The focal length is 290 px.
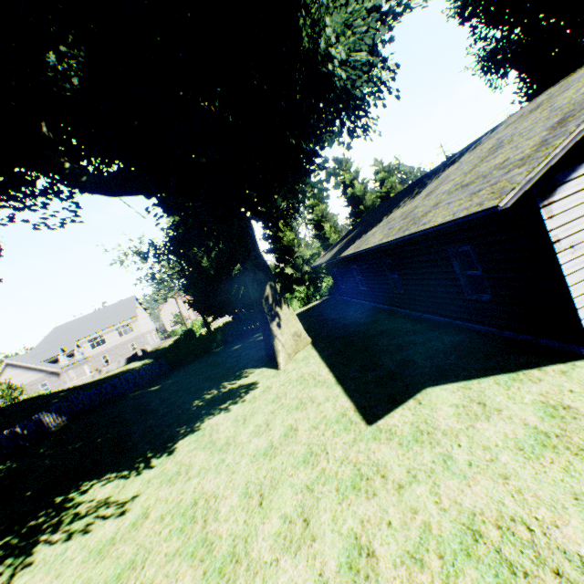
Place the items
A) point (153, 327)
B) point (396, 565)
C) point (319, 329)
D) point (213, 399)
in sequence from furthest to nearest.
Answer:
1. point (153, 327)
2. point (319, 329)
3. point (213, 399)
4. point (396, 565)

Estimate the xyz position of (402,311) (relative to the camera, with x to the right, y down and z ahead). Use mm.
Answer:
(5132, 908, 13516)

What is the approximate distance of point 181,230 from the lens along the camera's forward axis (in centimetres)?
3259

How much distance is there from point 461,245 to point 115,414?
1893 cm

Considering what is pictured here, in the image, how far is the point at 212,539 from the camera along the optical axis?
212 inches

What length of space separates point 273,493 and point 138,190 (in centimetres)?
1331

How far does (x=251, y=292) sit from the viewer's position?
15172 millimetres

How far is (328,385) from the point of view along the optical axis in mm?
9625

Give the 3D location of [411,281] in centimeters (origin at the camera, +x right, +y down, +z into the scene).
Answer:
(478, -42, 1173)

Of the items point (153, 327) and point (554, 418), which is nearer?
point (554, 418)

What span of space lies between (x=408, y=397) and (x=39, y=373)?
5473 centimetres

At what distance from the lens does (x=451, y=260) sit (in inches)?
343

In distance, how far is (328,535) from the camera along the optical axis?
450 centimetres

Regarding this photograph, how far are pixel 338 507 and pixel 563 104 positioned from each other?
31.4ft

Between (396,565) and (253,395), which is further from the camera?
(253,395)

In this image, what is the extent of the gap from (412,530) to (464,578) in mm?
788

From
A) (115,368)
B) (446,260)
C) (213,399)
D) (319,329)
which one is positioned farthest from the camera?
(115,368)

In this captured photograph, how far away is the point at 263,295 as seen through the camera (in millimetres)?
14570

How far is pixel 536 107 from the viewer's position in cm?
846

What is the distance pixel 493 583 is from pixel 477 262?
657 cm

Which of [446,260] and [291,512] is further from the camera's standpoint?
[446,260]

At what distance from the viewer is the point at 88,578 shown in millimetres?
5793

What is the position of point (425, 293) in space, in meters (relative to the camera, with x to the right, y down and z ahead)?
(5.04, 0.05, 11.01)
